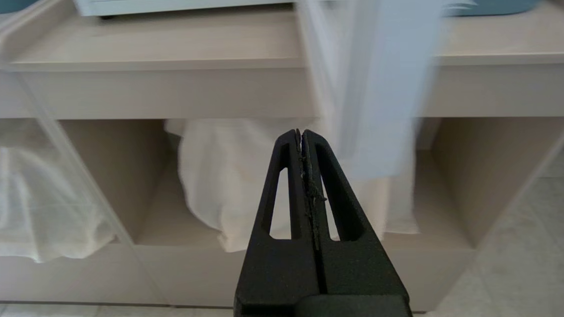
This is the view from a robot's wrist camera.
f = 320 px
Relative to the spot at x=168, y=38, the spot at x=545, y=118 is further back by 7 cm.
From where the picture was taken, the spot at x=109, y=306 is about 107 cm away.
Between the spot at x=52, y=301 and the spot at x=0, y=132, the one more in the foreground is the spot at x=0, y=132.
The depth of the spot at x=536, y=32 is 46 cm.
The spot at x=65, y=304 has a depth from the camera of 107 cm.
